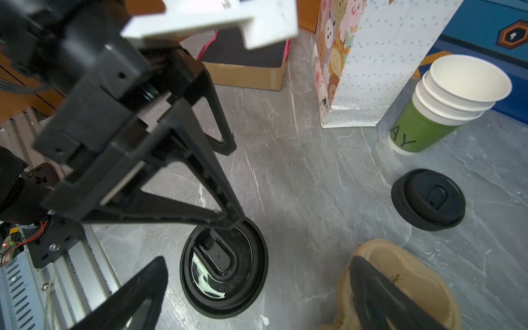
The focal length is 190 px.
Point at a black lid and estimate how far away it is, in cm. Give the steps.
Location: (428, 197)
Edge pixels: (408, 221), (450, 179)
Span in the image = √((450 - 408)² + (221 - 179)²) = 59 px
Actual span ≈ 8.8 cm
Depth = focal length · actual span / span in the image = 190 · 8.8 / 59 = 28.3 cm
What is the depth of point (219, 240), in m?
0.183
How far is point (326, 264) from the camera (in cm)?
27.5
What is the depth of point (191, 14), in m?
0.093
